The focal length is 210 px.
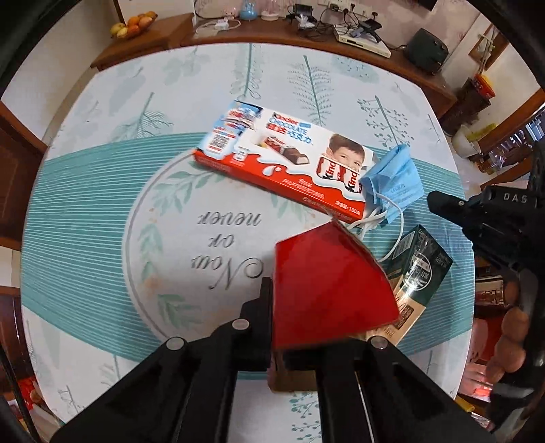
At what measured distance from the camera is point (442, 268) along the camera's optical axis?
0.136 m

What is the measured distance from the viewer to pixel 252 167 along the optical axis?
0.545 feet

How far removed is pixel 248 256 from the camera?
16.6cm

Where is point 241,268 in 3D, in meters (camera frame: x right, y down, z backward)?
(-0.024, 0.030, -0.164)

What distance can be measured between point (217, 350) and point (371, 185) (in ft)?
0.535

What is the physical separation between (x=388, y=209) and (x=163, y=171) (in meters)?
0.206

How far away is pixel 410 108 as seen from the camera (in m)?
0.235

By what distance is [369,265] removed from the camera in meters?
0.088

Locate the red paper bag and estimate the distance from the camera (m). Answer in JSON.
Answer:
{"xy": [327, 282], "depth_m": 0.090}

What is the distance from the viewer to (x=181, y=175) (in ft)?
0.582

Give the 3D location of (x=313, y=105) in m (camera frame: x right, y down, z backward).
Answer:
(0.049, -0.146, -0.210)

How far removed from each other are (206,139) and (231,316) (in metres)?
0.152

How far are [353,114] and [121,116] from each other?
0.296 m

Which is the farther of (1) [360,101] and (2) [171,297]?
(1) [360,101]

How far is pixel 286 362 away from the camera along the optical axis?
0.231 feet

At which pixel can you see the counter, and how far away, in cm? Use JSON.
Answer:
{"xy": [102, 142], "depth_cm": 18.0}

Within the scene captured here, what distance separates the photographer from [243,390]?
0.459 ft

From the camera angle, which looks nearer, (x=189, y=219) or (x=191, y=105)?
(x=189, y=219)
